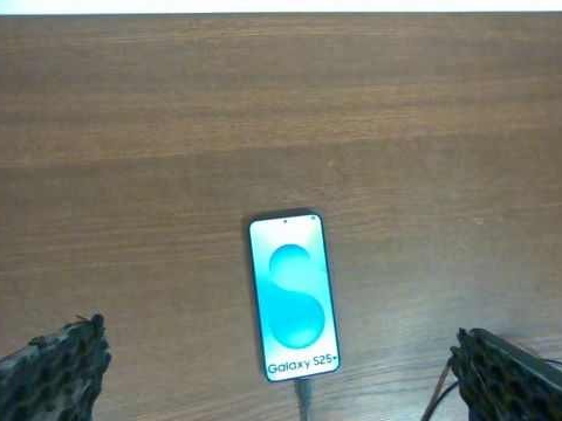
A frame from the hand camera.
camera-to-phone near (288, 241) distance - 37.8 centimeters.
